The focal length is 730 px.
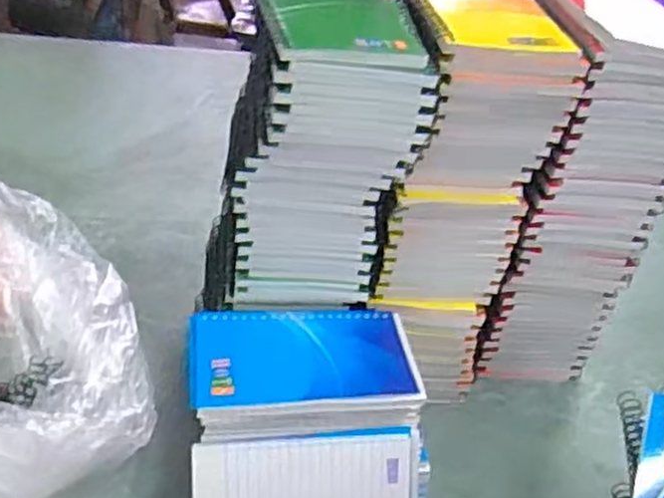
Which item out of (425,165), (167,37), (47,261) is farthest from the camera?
(167,37)

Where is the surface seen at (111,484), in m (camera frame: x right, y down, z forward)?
(-0.147, 0.157, 0.486)

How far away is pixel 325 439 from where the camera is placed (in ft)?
1.433

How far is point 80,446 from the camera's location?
1.368 ft

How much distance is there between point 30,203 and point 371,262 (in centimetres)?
28.4

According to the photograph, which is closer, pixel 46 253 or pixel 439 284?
pixel 439 284

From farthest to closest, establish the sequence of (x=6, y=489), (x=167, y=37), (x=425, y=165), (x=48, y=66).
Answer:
(x=167, y=37), (x=48, y=66), (x=425, y=165), (x=6, y=489)

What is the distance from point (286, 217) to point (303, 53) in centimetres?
11.1

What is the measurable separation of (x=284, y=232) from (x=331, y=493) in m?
0.164

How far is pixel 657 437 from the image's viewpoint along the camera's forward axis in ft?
1.227

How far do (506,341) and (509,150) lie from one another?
17.6cm

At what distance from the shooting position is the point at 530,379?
1.962 feet

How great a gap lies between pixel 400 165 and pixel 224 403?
17.2cm

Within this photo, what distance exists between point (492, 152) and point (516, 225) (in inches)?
2.33

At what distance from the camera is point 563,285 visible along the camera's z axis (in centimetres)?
54.6

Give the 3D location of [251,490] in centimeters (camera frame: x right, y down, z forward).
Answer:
(-4.8, 14.4, 43.2)

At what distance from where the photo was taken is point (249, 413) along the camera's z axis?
42.0 cm

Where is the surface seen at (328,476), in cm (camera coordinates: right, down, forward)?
(-0.2, 13.8, 43.9)

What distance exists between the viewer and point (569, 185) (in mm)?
491

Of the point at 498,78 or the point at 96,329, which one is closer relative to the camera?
the point at 498,78

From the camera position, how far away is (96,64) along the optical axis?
109.1cm

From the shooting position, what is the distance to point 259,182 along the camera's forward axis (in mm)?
437

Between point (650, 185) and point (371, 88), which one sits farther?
point (650, 185)
